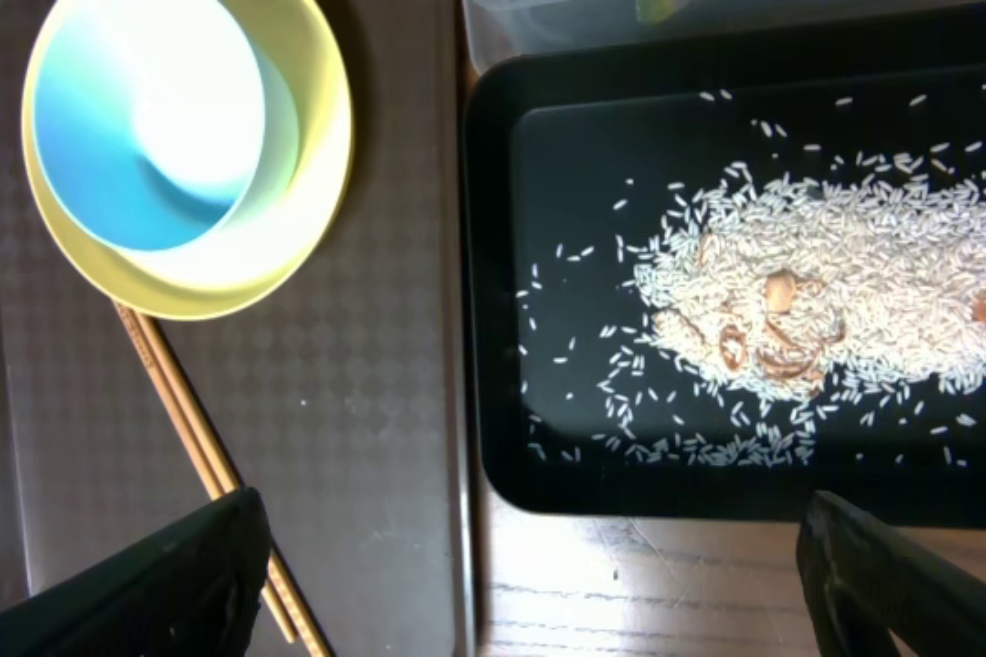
What's the approach-axis offset to the chopstick at <199, 444> from the fingertips? Round it. Say it as you would aloud.
=> eight inches
For alignment with the chopstick at <199, 444>, what lateral step should the arm take? Round it. Say it as you would aloud.
=> seven inches to the left
which direction should the robot hand go, and how much, to face the black tray at <587, 119> straight on
Round it. Say it as you would aloud.
=> one inch to the right, two inches up
In this wrist-cam shot, is the light blue bowl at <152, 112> on the left or the right side of the fingers?
=> left
how far ahead along the gripper direction is the black tray at <587, 119>
Round it. Say it as you would aloud.
=> eight inches
Would the gripper still be short of the light blue bowl after advancing 20 inches in the direction it points? (Y/N)
=> N
